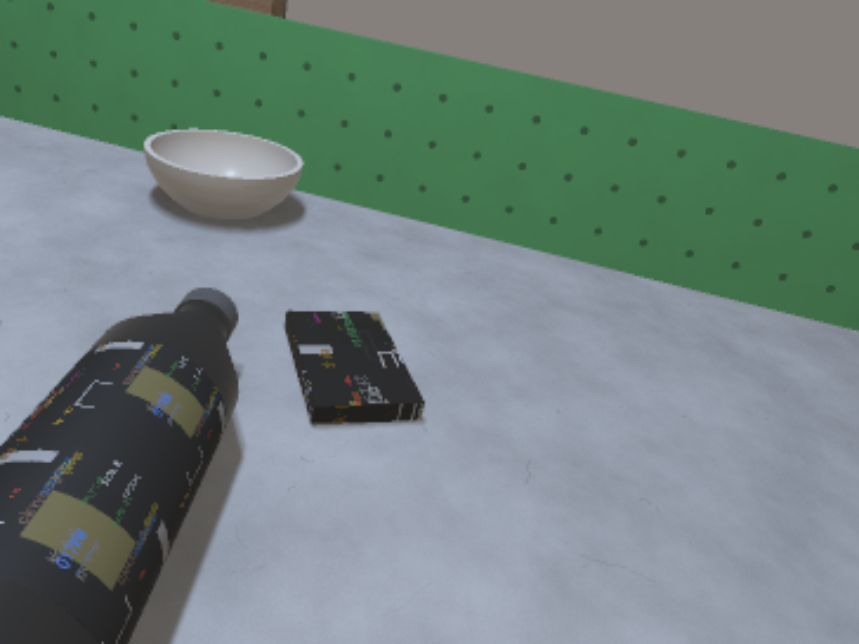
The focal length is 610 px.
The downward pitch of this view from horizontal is 29 degrees.
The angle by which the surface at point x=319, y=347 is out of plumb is 90 degrees.
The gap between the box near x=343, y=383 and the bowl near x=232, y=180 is 14.2 cm.
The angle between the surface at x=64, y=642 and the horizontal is 50 degrees.
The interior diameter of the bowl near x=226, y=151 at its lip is 11.9 cm.
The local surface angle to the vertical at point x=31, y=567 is 69 degrees.
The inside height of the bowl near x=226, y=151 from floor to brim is 4.3 cm.
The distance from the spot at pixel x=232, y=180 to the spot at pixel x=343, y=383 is 21.7 cm.
